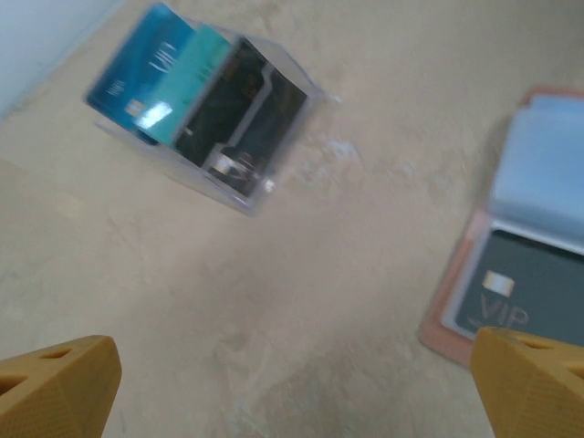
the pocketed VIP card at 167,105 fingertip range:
20.1 centimetres
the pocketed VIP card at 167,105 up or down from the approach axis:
up
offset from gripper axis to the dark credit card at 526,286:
10.8 centimetres right; 2.8 centimetres down
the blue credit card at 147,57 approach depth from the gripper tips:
20.6 centimetres
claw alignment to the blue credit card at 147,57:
10.3 centimetres left; 6.4 centimetres up
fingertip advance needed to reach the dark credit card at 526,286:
6.3 centimetres
